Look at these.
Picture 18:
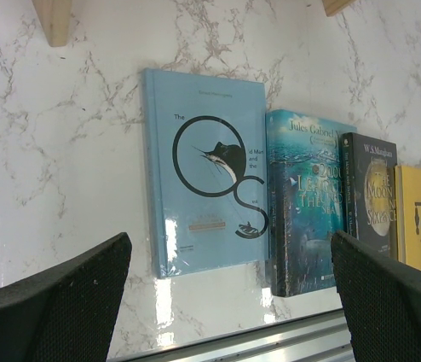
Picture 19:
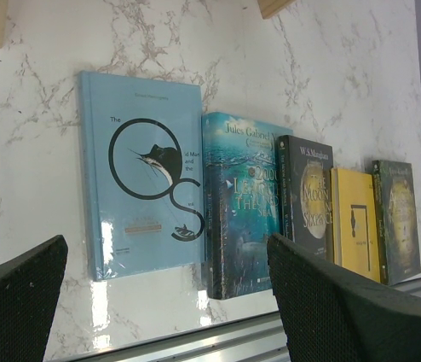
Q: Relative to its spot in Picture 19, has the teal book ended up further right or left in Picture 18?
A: right
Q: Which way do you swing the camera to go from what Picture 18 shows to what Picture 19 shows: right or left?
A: right
